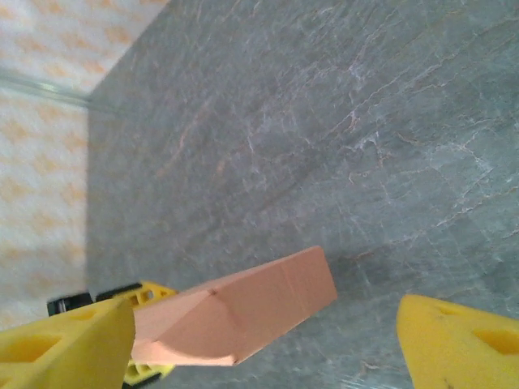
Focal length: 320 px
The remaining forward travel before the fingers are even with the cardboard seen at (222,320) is 2.1 inches.
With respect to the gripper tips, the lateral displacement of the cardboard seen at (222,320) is 0.9 inches left.
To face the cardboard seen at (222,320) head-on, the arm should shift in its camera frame down.
